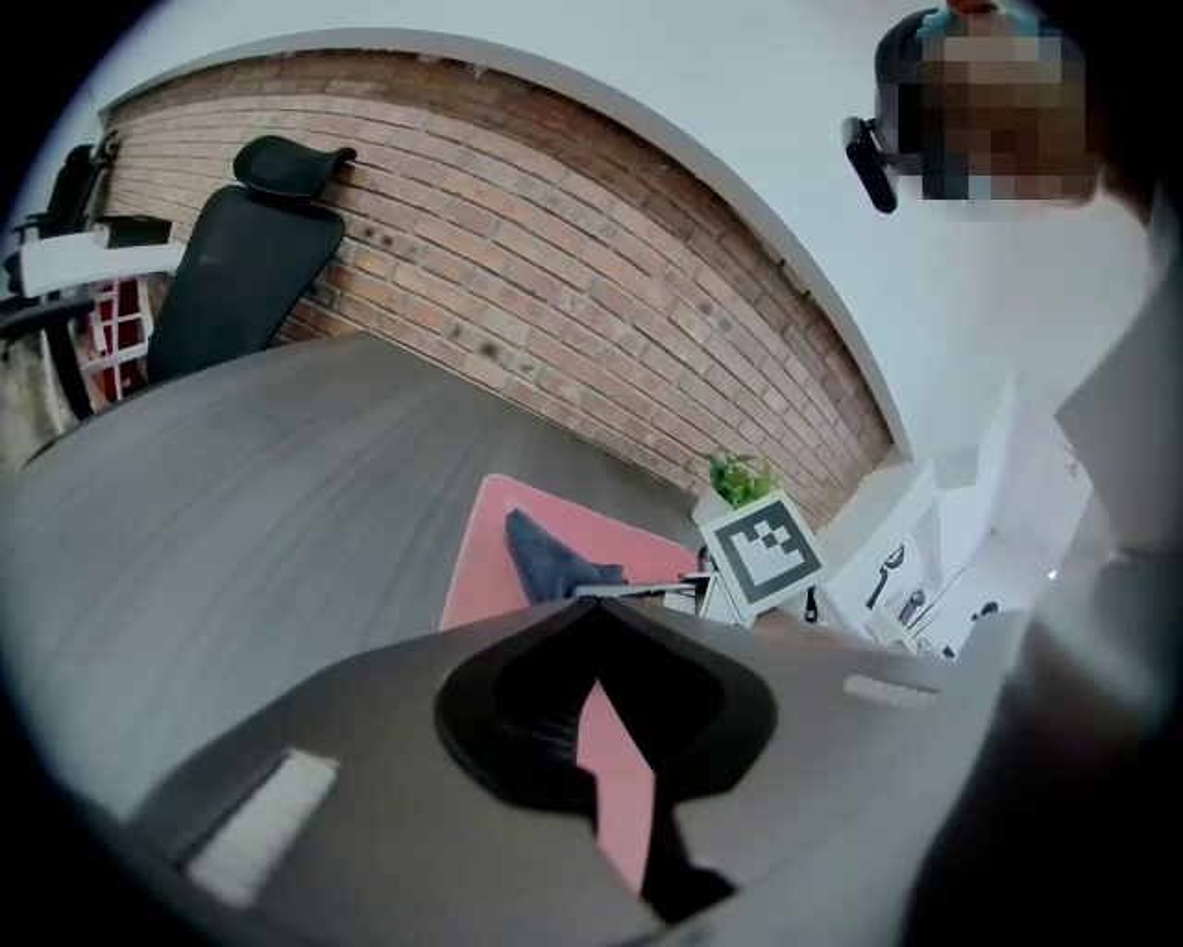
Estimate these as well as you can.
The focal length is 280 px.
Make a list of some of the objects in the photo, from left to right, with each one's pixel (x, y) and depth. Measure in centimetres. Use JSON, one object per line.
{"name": "dark blue cloth", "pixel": [548, 570], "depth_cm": 24.8}
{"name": "green potted plant", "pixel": [734, 481], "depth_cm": 64.0}

